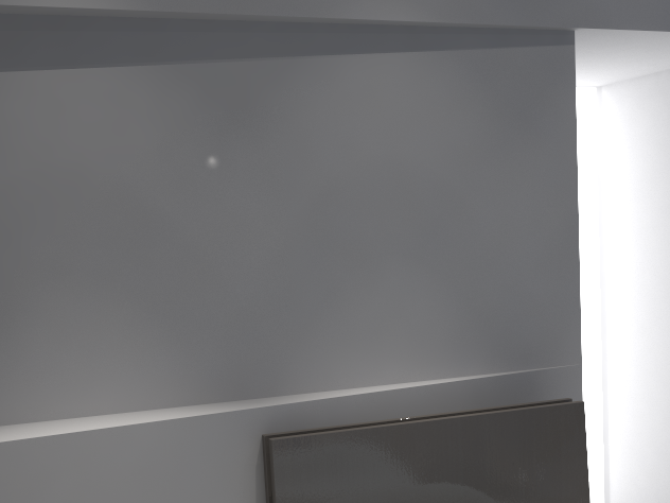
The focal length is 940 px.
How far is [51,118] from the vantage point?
252 centimetres

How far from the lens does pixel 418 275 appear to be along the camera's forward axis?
297 centimetres

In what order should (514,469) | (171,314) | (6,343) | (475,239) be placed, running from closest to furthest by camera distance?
(6,343), (171,314), (514,469), (475,239)

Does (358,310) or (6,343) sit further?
(358,310)

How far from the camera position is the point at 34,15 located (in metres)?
2.51

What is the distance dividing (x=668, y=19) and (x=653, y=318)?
1473 millimetres

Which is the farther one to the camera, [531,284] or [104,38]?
[531,284]

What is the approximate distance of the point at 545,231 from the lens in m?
3.16

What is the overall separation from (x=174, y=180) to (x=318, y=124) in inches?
18.7

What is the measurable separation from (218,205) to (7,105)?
25.2 inches

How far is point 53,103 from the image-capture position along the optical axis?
8.28ft

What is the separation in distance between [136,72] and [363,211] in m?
0.79

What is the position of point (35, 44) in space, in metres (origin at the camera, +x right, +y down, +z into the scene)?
(-0.80, -0.56, 2.51)

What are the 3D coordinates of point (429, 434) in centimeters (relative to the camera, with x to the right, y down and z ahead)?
(28, 53, 274)

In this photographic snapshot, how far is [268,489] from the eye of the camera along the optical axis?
2.60 m

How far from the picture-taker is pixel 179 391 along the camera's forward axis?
2.66m

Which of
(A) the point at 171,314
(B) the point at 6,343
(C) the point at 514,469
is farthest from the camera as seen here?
(C) the point at 514,469

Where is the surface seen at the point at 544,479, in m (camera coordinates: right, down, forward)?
(0.63, 0.69, 2.88)

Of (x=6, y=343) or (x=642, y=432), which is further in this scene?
(x=642, y=432)

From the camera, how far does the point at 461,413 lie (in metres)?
2.85

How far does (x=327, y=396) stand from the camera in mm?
2758

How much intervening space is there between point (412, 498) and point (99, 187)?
1.26 meters

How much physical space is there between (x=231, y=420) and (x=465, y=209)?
40.6 inches
